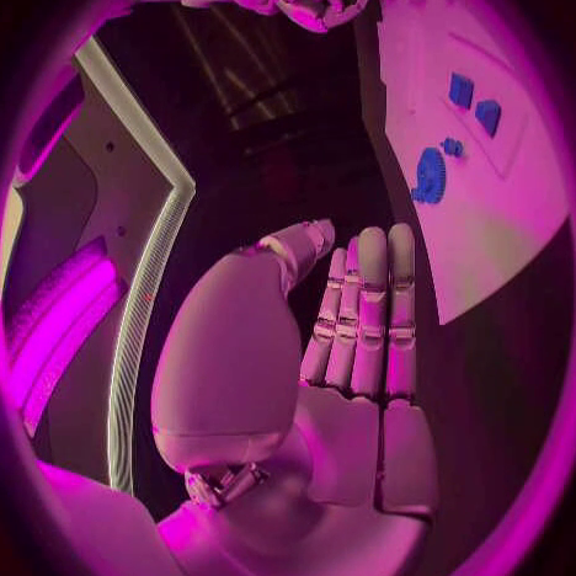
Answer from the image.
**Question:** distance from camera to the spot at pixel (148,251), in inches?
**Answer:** approximately 49.4 inches

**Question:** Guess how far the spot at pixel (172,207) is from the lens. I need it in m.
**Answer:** approximately 1.479 metres

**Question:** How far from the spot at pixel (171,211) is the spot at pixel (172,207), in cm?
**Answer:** approximately 3.9 centimetres

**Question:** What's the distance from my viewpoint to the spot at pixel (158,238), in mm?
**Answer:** approximately 1349 millimetres

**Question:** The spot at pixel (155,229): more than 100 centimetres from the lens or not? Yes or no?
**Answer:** yes

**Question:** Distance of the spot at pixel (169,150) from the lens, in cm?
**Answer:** approximately 132.2 centimetres

